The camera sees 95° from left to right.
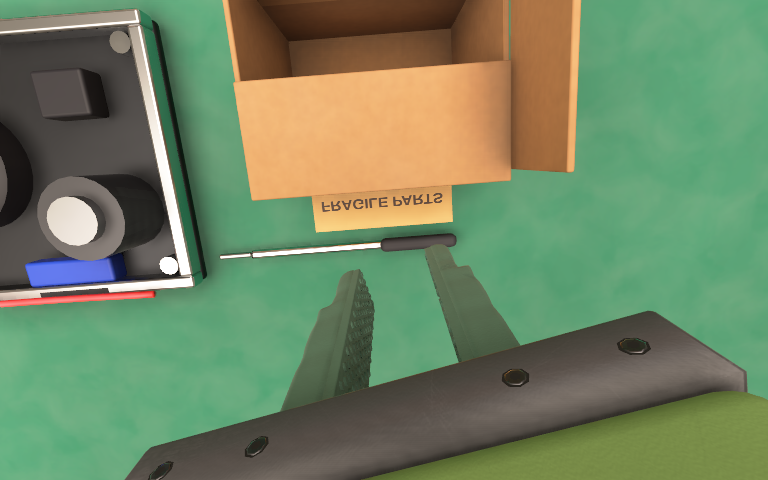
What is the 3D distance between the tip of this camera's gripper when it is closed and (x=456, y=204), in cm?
16.2

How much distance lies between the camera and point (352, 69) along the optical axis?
29.7 cm

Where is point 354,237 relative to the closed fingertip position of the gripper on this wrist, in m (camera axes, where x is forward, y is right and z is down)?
(0.147, -0.035, -0.023)

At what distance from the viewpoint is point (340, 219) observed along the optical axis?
25.7 cm

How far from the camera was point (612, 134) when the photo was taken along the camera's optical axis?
0.314 meters

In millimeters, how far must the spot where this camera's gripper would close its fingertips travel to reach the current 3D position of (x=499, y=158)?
83

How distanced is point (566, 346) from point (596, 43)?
329 millimetres

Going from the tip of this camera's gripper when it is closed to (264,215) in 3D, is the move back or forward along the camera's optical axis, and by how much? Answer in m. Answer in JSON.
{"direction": "forward", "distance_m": 0.141}

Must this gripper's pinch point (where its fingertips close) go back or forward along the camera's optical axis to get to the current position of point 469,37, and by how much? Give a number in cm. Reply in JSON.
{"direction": "forward", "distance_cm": 5.4}

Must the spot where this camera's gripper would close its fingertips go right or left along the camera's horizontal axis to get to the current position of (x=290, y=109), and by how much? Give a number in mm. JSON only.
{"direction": "left", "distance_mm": 55}

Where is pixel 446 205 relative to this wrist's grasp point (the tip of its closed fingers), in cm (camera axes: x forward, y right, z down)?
(7.1, 3.7, -4.5)

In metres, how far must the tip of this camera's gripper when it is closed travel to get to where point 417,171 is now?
0.058

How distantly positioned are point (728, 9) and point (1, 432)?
796 mm

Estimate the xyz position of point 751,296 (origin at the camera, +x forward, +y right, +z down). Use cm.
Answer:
(34.9, 36.2, 5.6)

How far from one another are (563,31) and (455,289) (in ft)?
0.330

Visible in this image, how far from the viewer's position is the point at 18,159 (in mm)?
294

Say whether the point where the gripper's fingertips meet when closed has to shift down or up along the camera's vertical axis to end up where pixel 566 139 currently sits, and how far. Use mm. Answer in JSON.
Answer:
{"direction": "up", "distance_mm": 57}

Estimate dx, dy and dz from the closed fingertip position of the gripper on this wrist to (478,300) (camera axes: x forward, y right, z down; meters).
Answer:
(-0.071, 0.023, -0.001)

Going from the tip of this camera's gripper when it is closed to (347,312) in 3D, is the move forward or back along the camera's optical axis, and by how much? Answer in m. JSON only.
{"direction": "back", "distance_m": 0.047}

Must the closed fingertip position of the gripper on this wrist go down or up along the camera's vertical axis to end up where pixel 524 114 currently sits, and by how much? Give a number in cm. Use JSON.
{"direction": "up", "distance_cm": 7.9}
